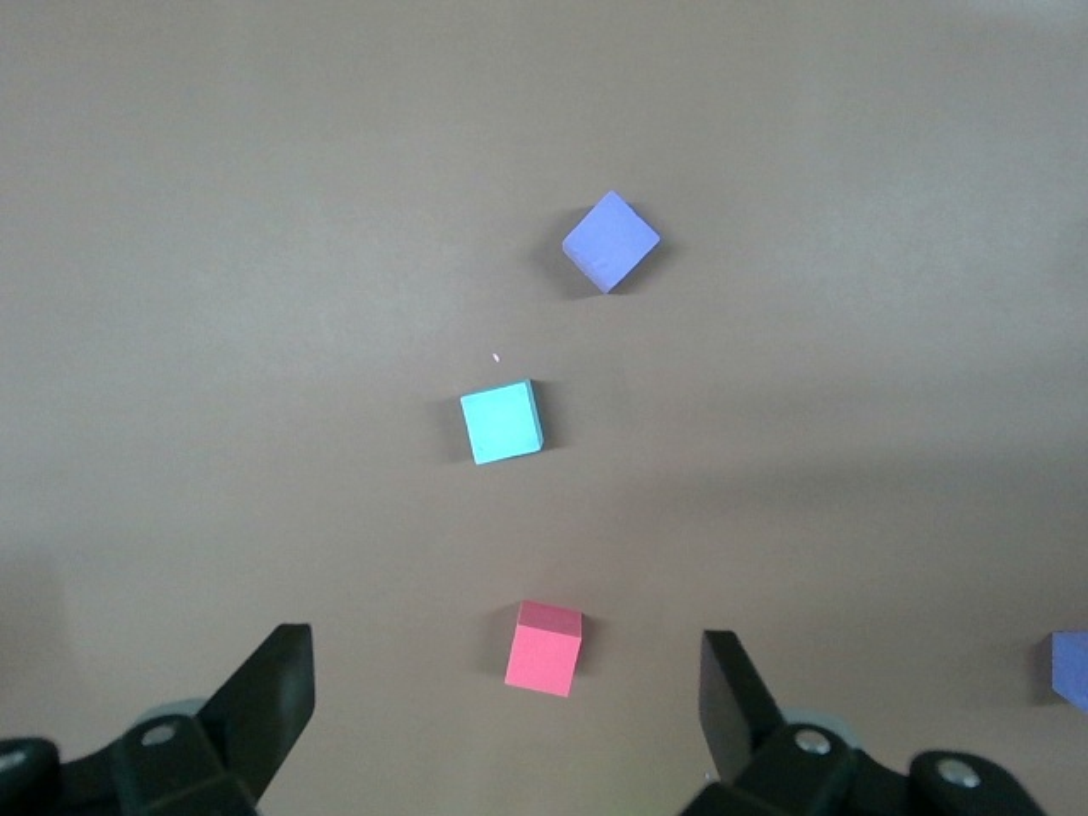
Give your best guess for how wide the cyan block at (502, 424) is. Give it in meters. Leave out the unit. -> 0.07
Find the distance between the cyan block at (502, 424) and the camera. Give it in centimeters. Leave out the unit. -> 58
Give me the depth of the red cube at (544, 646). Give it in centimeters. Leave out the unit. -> 61
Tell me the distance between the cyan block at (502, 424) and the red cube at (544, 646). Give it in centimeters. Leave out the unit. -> 21
